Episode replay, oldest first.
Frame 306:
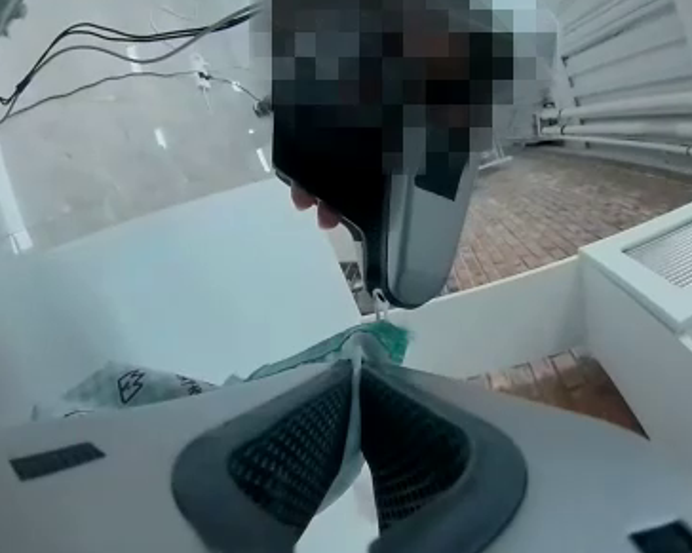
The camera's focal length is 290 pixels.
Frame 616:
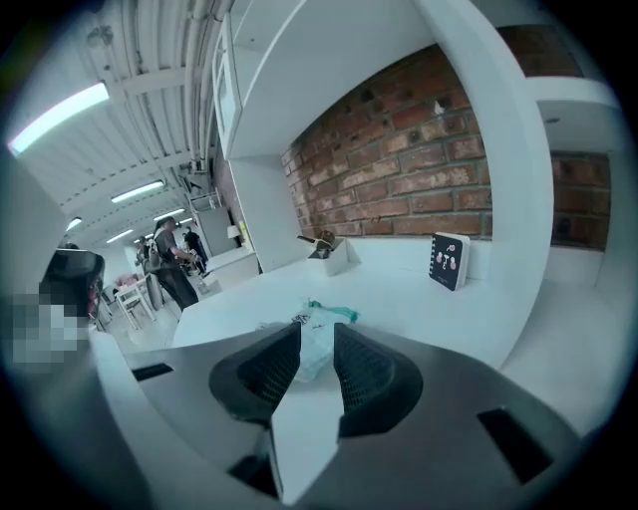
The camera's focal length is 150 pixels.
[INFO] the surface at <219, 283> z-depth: 121 centimetres
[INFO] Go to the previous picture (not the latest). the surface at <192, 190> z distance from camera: 126 centimetres
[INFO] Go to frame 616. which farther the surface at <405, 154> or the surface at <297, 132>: The surface at <297, 132>
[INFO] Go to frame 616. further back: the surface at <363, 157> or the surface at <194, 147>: The surface at <194, 147>
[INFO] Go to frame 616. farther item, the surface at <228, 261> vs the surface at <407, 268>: The surface at <228, 261>
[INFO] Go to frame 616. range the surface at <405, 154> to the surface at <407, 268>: 30 centimetres
